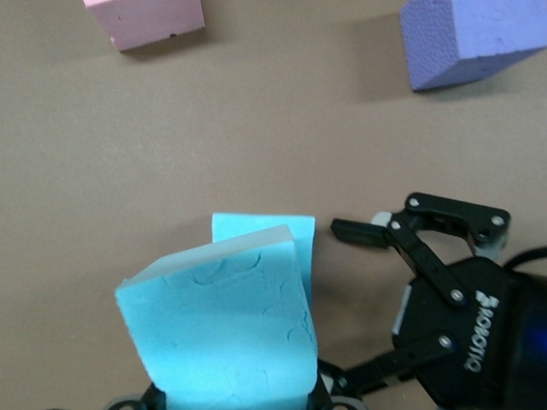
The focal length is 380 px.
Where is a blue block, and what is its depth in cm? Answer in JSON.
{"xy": [215, 313], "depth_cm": 12.2}
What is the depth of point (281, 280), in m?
0.121
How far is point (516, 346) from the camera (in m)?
0.162
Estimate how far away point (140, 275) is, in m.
0.133
